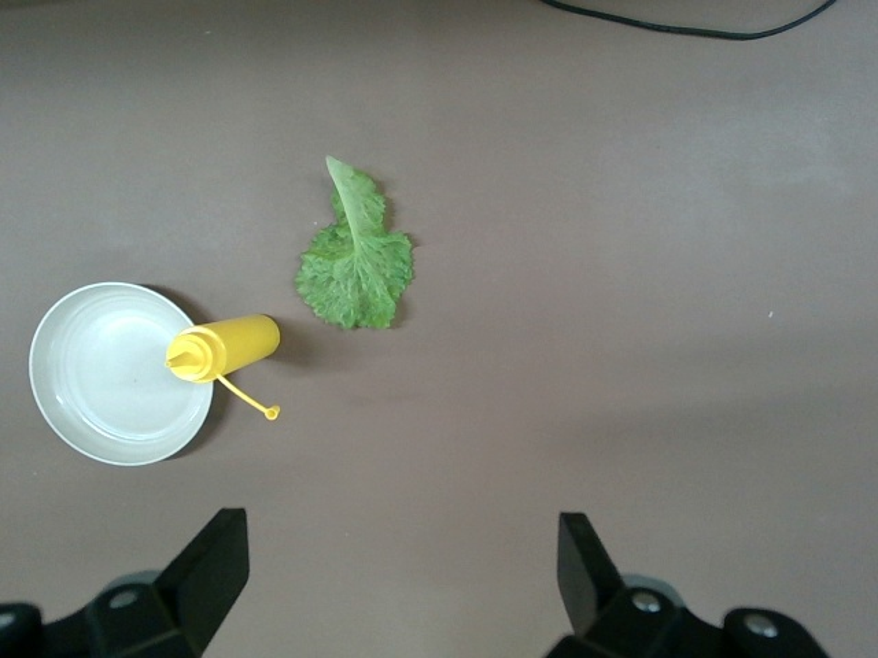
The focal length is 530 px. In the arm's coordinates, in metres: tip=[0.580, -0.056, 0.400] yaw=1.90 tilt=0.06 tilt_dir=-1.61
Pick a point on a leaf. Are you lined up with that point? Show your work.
Leaf: pixel (354, 273)
Going straight down, the gripper lands at: (448, 351)
Error right in the picture ≈ -0.093 m
Error up in the picture ≈ 0.083 m
Picture right, in the arm's axes = (cos(yaw), sin(yaw)) = (cos(1.90), sin(1.90)) = (-0.323, 0.946)
Picture up, in the arm's axes = (-sin(yaw), cos(yaw)) = (-0.946, -0.323)
Move = error right * picture right + error up * picture up = -0.093 * (-0.323, 0.946) + 0.083 * (-0.946, -0.323) = (-0.048, -0.115) m
Target = tip + move = (0.580, -0.056) + (-0.048, -0.115) = (0.532, -0.171) m
Length of the move = sqrt((-0.048)^2 + (-0.115)^2) = 0.125 m
Lined up (within 0.02 m)? 0.125 >= 0.02, so no
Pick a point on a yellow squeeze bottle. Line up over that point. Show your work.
Yellow squeeze bottle: pixel (206, 352)
Going straight down, the gripper lands at: (448, 351)
Error right in the picture ≈ -0.186 m
Error up in the picture ≈ 0.020 m
Picture right, in the arm's axes = (cos(yaw), sin(yaw)) = (cos(1.90), sin(1.90)) = (-0.323, 0.946)
Picture up, in the arm's axes = (-sin(yaw), cos(yaw)) = (-0.946, -0.323)
Move = error right * picture right + error up * picture up = -0.186 * (-0.323, 0.946) + 0.020 * (-0.946, -0.323) = (0.041, -0.182) m
Target = tip + move = (0.580, -0.056) + (0.041, -0.182) = (0.621, -0.238) m
Length of the move = sqrt(0.041^2 + (-0.182)^2) = 0.187 m
Lined up before the move (within 0.02 m)? 0.187 >= 0.02, so no
